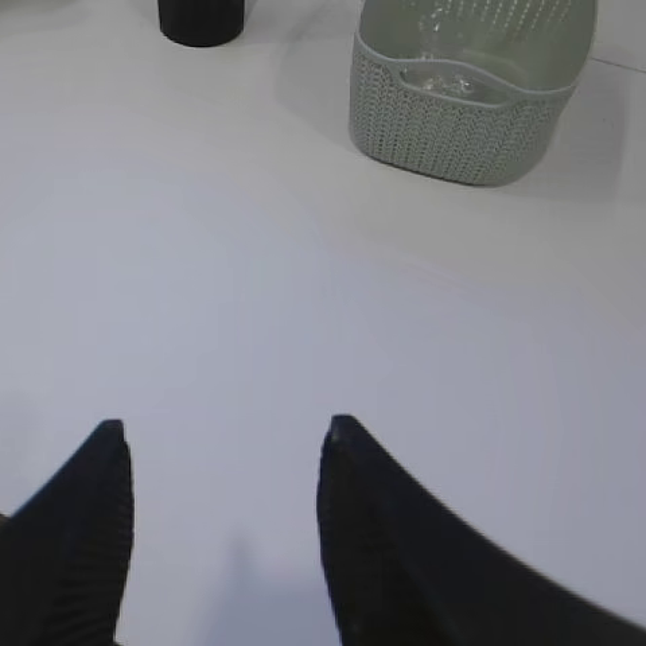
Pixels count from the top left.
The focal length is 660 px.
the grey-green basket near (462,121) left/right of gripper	right
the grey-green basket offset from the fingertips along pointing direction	13.6 inches
